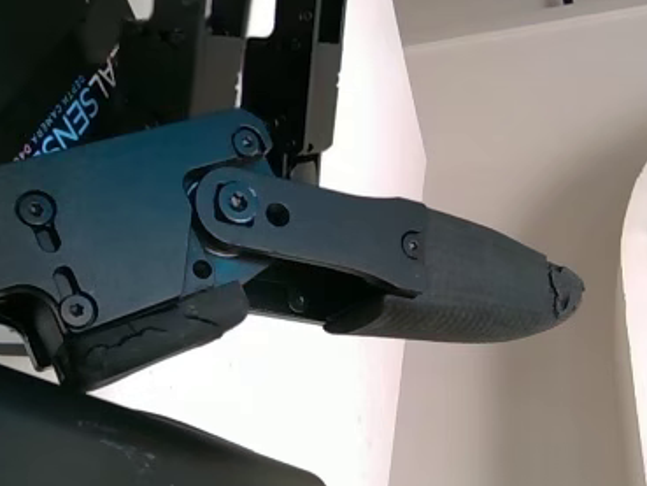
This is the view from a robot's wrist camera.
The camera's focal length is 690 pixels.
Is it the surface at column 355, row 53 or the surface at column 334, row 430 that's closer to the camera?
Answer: the surface at column 334, row 430
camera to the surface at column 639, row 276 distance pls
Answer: 79.7 cm
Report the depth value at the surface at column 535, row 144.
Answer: 121.7 cm
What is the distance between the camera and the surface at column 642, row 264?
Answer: 80.6 cm
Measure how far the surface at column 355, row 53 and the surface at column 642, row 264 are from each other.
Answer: 41.1 cm
